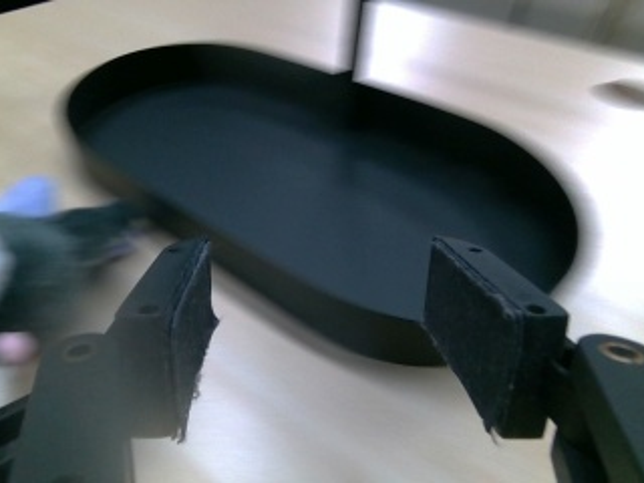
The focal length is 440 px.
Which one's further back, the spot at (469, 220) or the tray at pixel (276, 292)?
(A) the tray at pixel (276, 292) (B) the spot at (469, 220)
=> (B)
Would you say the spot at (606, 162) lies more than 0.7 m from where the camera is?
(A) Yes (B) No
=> (B)
